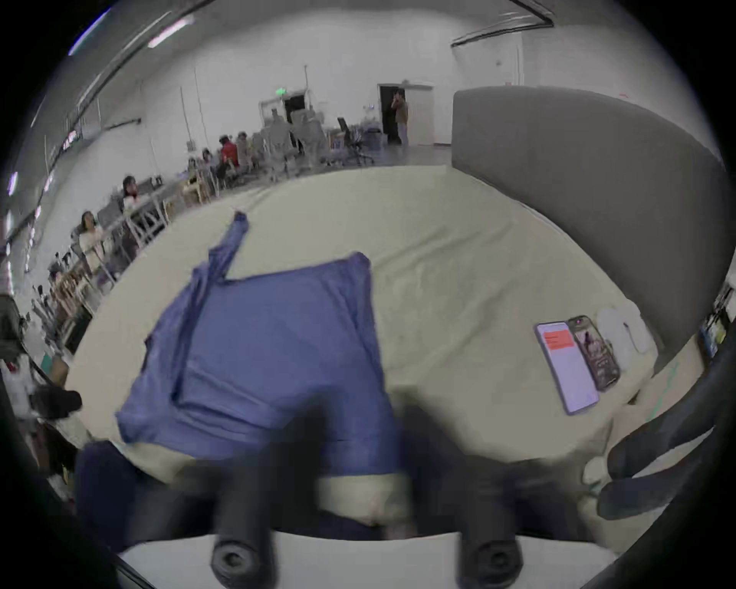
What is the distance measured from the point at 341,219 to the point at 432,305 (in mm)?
439

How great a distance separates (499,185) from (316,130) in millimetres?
2485

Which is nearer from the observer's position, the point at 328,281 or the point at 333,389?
the point at 333,389

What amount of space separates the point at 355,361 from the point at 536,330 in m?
0.306

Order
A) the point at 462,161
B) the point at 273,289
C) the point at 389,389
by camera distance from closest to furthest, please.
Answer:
the point at 389,389 → the point at 273,289 → the point at 462,161

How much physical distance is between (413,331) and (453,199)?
2.013 feet

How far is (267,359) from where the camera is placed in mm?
320

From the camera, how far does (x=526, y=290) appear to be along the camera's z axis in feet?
1.195

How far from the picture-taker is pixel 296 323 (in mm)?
372

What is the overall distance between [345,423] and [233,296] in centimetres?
37.7

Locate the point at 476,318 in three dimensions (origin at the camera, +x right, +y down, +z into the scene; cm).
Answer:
(18.3, 3.9, 33.8)

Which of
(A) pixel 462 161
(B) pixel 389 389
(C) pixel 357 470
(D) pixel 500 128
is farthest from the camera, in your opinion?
(A) pixel 462 161

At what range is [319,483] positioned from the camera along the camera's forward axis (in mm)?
191

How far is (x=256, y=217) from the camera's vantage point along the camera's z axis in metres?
0.792

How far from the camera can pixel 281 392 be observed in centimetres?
27.9

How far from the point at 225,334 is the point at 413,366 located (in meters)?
0.348

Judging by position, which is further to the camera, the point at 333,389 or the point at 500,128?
the point at 500,128

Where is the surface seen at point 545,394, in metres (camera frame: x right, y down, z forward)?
(0.256, 0.144, 0.224)

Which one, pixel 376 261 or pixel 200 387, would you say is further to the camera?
pixel 376 261

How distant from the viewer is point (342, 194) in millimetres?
855

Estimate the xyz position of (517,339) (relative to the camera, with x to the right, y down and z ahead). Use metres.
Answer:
(0.241, 0.072, 0.294)

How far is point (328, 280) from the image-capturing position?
44.7 cm

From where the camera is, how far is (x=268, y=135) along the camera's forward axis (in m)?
2.770
